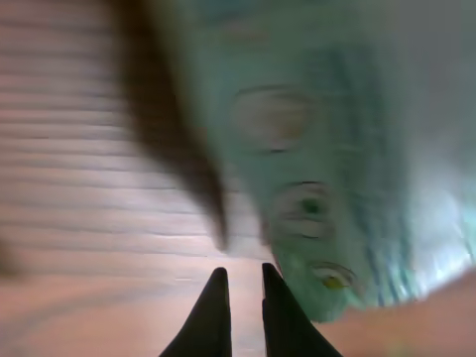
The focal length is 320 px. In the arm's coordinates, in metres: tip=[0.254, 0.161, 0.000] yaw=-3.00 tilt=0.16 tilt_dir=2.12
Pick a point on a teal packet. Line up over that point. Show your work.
Teal packet: at (368, 108)
Spot straight below the gripper: (233, 259)
Error right in the picture ~ 0.034 m
Error up in the picture ~ 0.053 m
Picture right, in the arm's axes = (cos(yaw), sin(yaw)) = (cos(-3.00), sin(-3.00)) = (-0.990, -0.141)
Picture up, in the arm's axes = (-sin(yaw), cos(yaw)) = (0.141, -0.990)
Move = error right * picture right + error up * picture up = 0.034 * (-0.990, -0.141) + 0.053 * (0.141, -0.990) = (-0.026, -0.057) m
Goal = tip + move = (0.254, 0.161) + (-0.026, -0.057) = (0.228, 0.104) m
Length of the move = sqrt((-0.026)**2 + (-0.057)**2) = 0.063 m
Lined up before the move (within 0.02 m)? 0.063 >= 0.02, so no
